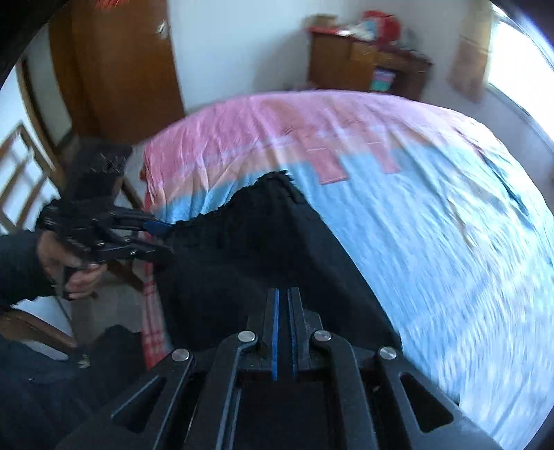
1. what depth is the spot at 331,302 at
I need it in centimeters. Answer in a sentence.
From the lens, the spot at 331,302 is about 16.4 centimeters away.
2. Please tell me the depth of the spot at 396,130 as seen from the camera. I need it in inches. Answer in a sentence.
From the lens, the spot at 396,130 is about 13.9 inches away.
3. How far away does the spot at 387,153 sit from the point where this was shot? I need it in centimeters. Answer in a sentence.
Looking through the camera, the spot at 387,153 is about 32.5 centimeters away.
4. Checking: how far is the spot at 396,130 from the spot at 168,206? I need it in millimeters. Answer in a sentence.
The segment joining the spot at 396,130 and the spot at 168,206 has a length of 449 millimeters.
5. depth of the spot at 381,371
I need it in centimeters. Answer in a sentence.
The spot at 381,371 has a depth from the camera of 5.4 centimeters.
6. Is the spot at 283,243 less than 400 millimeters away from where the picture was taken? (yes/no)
Yes.
